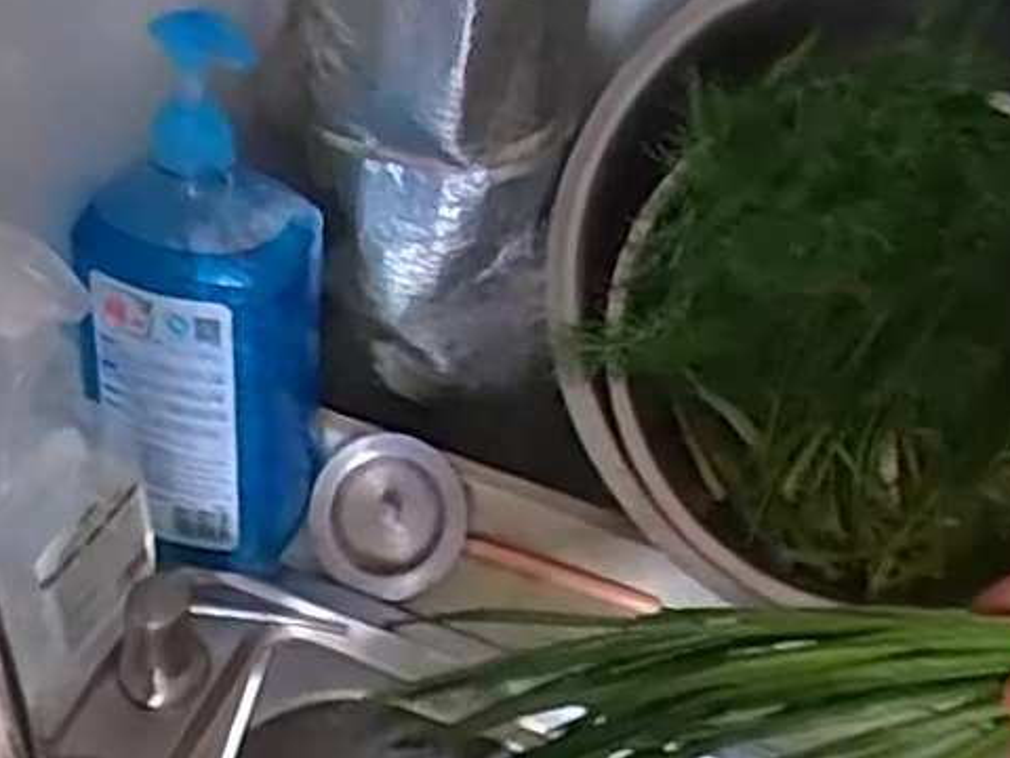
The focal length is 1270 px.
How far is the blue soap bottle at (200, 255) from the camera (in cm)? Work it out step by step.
Edges: (203, 7), (189, 562)
Real size ≈ 26.3 cm
Apparent size = sqrt((203 - 189)^2 + (562 - 7)^2) = 555 px
Depth = focal length * real size / apparent size = 1270 * 26.3 / 555 = 60.2 cm
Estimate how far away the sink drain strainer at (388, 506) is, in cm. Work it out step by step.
Edges: (388, 432), (388, 601)
Real size ≈ 9.0 cm
Apparent size = 601 - 432 = 169 px
Depth = focal length * real size / apparent size = 1270 * 9.0 / 169 = 67.6 cm
